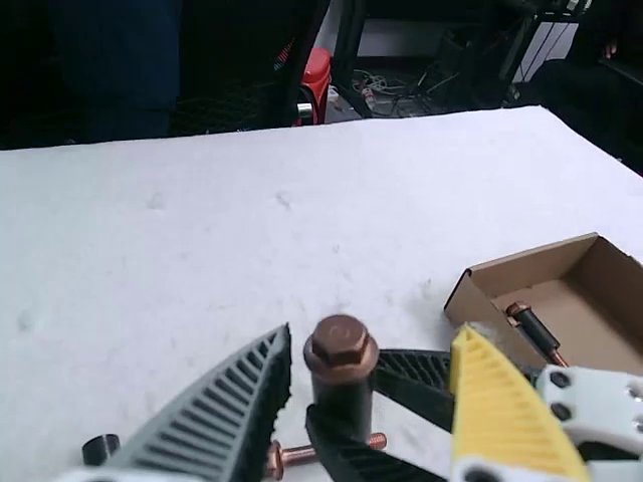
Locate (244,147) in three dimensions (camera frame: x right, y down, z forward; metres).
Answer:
(-0.097, -0.118, 0.556)

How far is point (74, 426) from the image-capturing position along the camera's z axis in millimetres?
300

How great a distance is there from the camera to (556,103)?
156.3cm

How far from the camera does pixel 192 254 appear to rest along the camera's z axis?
41.8 centimetres

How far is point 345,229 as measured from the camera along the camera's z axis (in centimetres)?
46.8

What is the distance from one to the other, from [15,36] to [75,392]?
57.5 centimetres

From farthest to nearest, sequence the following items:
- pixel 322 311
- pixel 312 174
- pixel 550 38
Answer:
1. pixel 550 38
2. pixel 312 174
3. pixel 322 311

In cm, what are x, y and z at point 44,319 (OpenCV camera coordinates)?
(-21.8, 6.0, 35.7)

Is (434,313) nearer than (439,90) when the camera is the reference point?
Yes

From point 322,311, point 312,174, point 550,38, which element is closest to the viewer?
point 322,311

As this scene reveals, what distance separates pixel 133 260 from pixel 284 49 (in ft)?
1.741

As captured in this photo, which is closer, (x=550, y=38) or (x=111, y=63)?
(x=111, y=63)

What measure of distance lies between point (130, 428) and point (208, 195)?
0.820 feet

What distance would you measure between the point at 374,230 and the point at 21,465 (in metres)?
0.345

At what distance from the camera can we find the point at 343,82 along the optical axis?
2296 millimetres

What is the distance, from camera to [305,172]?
1.746 ft

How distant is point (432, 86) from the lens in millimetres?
2388

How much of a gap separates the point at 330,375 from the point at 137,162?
0.450 m

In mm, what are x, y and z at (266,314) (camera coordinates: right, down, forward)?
(-47, 60, 378)

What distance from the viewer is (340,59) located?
92.09 inches

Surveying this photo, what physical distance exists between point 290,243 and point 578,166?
47.2 cm

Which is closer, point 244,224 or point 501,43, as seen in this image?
point 244,224

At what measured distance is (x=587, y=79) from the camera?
1.476 meters
